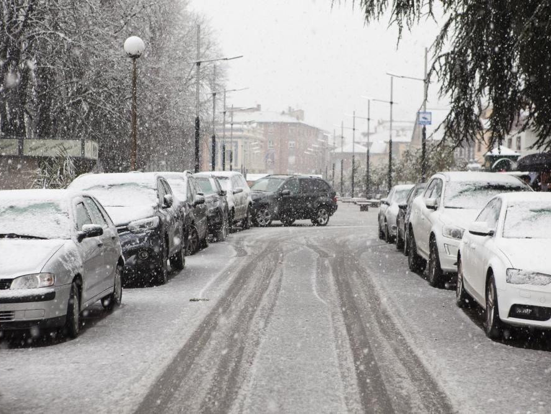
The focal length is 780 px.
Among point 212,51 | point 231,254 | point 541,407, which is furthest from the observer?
point 212,51

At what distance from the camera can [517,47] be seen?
11.8 meters

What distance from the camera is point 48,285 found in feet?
24.4

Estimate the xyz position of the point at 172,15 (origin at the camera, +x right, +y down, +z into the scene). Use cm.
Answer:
(-590, -1099, 4465)

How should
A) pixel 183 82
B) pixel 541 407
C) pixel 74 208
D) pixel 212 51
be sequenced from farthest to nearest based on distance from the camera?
pixel 212 51
pixel 183 82
pixel 74 208
pixel 541 407

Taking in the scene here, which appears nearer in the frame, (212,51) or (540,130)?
(540,130)

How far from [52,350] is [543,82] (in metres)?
8.96

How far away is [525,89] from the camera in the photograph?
13283 millimetres

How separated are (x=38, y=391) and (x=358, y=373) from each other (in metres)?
2.54

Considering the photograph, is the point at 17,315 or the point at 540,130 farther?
the point at 540,130

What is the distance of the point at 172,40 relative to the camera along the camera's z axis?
152 feet

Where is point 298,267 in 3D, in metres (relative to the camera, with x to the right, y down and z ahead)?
(0.43, 1.14, 14.65)

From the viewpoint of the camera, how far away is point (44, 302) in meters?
7.36

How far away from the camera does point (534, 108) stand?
13261mm

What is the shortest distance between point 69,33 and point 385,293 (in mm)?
23654

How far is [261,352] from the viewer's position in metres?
7.27

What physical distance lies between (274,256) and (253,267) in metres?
2.24

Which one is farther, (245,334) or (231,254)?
(231,254)

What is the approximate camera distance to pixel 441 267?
11.7 m

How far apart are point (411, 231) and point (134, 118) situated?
10.5 m

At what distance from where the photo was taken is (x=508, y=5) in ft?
39.6

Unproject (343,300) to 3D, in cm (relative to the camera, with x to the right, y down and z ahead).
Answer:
(93, 127, 1065)

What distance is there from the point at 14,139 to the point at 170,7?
58.9 feet
